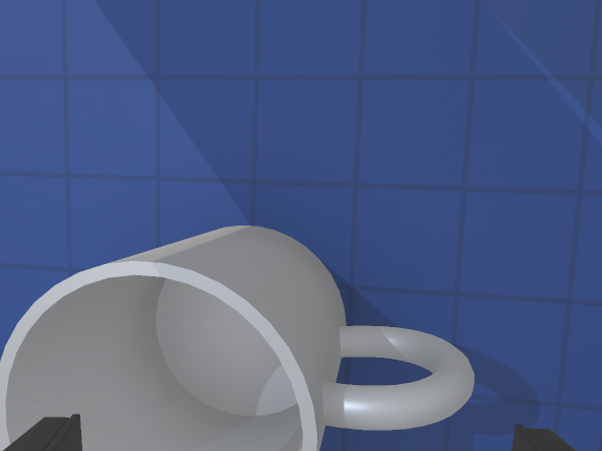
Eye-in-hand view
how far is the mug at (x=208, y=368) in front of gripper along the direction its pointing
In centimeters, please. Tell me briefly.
To be level with the mug at (x=208, y=368), the gripper must still advance 9.4 cm.

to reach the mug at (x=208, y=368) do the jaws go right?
No

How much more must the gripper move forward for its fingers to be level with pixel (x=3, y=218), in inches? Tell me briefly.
To be level with pixel (x=3, y=218), the gripper must still advance 4.6 in.

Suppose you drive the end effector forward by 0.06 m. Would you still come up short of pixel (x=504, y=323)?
Yes

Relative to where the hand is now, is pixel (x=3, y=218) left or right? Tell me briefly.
Measured against the claw, pixel (x=3, y=218) lies left.

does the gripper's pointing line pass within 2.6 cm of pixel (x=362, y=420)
Yes

